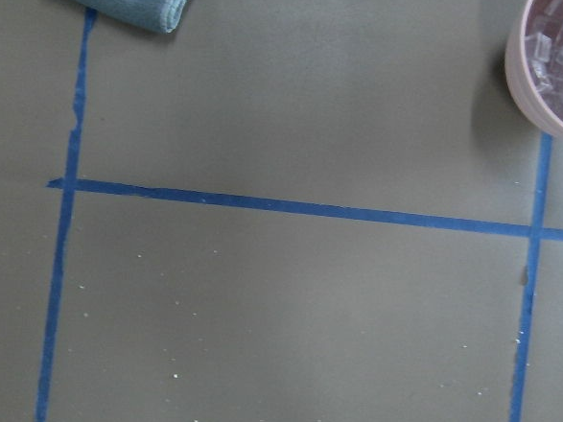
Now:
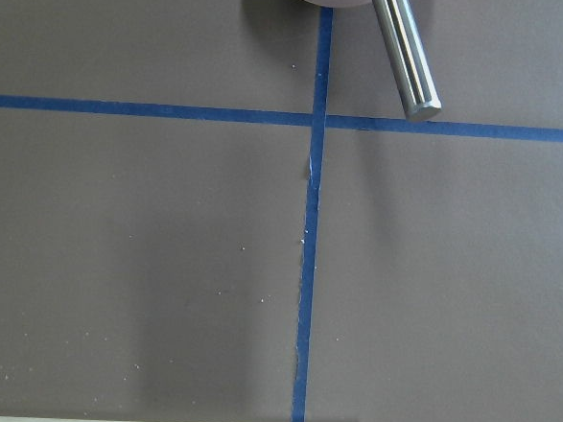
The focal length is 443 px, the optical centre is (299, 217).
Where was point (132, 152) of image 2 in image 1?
[366, 254]
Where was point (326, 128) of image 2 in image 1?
[542, 240]
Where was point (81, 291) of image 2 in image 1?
[314, 381]
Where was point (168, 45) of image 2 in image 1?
[402, 156]
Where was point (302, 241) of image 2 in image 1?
[517, 340]
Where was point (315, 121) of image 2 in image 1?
[532, 233]
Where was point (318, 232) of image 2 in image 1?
[532, 333]
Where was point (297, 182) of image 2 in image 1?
[515, 288]
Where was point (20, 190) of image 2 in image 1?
[260, 285]
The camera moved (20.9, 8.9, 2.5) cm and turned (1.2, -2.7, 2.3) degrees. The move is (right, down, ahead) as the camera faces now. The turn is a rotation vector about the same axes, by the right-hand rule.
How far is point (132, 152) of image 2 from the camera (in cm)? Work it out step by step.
Match in image 1: (366, 254)
Lens distortion: small
Without the rotation = (366, 254) rotated by (-1.2, 2.7, -2.3) degrees = (389, 261)
Shift in x = 389 − 132 = 257 px
Pixels from centre = 389 − 299 = 90 px
Depth = (focal length × move right − pixels from centre × move ahead) ÷ shift = (443 × 20.9 − 90 × 2.5) ÷ 257 = (9258.7 − 225) ÷ 257 = 9033.7 ÷ 257 = 35.2 cm
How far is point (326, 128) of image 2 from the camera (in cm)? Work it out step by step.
Match in image 1: (542, 240)
Lens distortion: small
Without the rotation = (542, 240) rotated by (-1.2, 2.7, -2.3) degrees = (571, 240)
Shift in x = 571 − 326 = 245 px
Pixels from centre = 571 − 299 = 272 px
Depth = (focal length × move right − pixels from centre × move ahead) ÷ shift = (443 × 20.9 − 272 × 2.5) ÷ 245 = (9258.7 − 680) ÷ 245 = 8578.7 ÷ 245 = 35.0 cm
